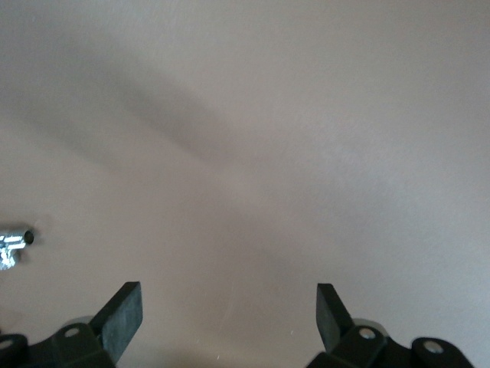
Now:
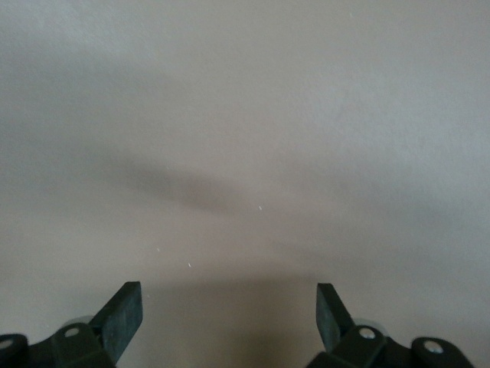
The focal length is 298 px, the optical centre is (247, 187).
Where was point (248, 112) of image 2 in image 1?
[312, 268]
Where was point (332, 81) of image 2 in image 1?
[383, 264]
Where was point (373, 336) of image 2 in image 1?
on the gripper
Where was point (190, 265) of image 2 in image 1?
[218, 357]
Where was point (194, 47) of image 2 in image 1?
[291, 214]
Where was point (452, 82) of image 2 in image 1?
[464, 287]
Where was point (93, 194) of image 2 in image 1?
[161, 291]
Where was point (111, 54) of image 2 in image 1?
[222, 198]
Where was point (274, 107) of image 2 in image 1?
[333, 270]
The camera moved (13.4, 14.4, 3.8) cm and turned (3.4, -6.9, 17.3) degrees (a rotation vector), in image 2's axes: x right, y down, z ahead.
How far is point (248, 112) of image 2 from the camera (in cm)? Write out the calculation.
In image 1: (312, 268)
Lens distortion: small
Corrected for the turn = (312, 268) rotated by (-3.4, 6.9, -17.3) degrees = (377, 261)
Disparity in y = 261 - 112 = 149 px
Pixels from centre = 261 - 187 = 74 px
Depth = (focal length * move down - pixels from centre * move ahead) / disparity = (298 * 14.4 - 74 * 3.8) / 149 = (4291.2 - 281.2) / 149 = 4010 / 149 = 26.9 cm
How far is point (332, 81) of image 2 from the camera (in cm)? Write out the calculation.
In image 1: (383, 264)
Lens distortion: small
Corrected for the turn = (383, 264) rotated by (-3.4, 6.9, -17.3) degrees = (452, 235)
Disparity in y = 235 - 81 = 154 px
Pixels from centre = 235 - 187 = 48 px
Depth = (focal length * move down - pixels from centre * move ahead) / disparity = (298 * 14.4 - 48 * 3.8) / 154 = (4291.2 - 182.4) / 154 = 4108.8 / 154 = 26.7 cm
